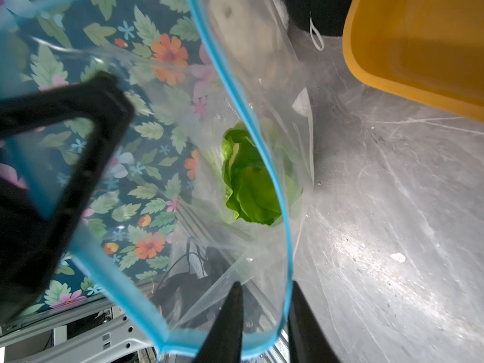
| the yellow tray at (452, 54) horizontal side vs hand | Right. |
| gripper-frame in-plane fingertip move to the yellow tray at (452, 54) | 0.171 meters right / 0.098 meters up. |
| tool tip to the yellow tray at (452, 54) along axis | 0.146 meters. |
